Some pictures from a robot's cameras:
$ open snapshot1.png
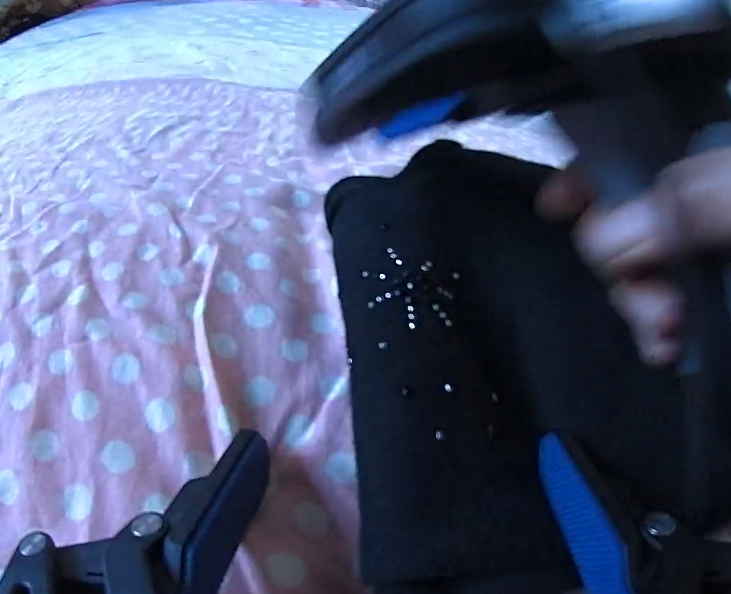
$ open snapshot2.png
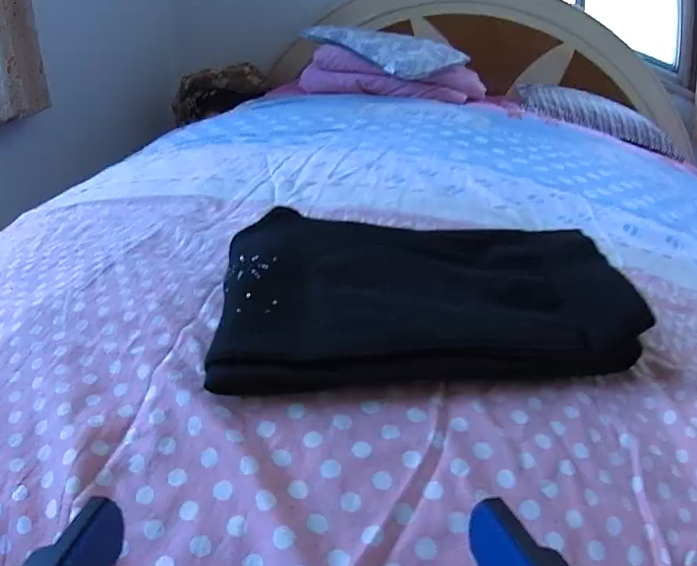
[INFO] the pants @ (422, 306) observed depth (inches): 10.4
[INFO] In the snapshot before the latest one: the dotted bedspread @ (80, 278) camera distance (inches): 5.8
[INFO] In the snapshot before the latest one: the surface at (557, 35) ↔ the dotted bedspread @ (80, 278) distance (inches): 6.9
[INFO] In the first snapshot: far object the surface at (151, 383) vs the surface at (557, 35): surface at (151, 383)
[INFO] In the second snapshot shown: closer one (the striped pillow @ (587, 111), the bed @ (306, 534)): bed
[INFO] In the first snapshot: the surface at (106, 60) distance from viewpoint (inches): 15.4
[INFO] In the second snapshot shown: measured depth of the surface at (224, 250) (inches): 15.2
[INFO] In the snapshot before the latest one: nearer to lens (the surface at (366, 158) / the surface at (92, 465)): surface at (92, 465)
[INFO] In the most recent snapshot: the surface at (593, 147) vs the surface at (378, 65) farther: surface at (378, 65)
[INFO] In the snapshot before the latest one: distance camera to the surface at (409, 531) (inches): 3.8
